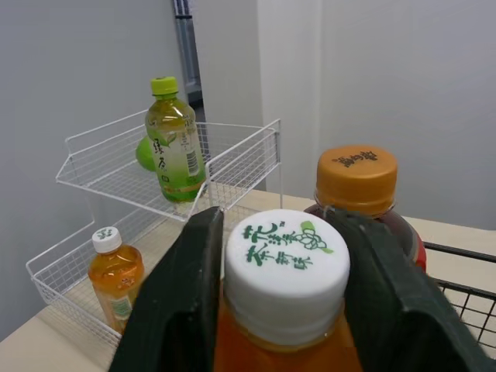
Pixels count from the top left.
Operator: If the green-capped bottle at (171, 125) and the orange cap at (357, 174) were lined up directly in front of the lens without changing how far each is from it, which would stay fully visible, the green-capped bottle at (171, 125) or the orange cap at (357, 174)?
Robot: the orange cap
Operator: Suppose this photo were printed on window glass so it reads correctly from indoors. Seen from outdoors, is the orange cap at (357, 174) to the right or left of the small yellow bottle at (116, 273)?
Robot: left
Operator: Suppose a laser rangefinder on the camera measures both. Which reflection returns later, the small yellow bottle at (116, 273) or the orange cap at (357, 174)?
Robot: the small yellow bottle
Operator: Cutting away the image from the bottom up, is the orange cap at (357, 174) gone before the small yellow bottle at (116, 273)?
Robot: no
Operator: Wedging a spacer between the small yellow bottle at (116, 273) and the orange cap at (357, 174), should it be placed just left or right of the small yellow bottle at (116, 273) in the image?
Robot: right
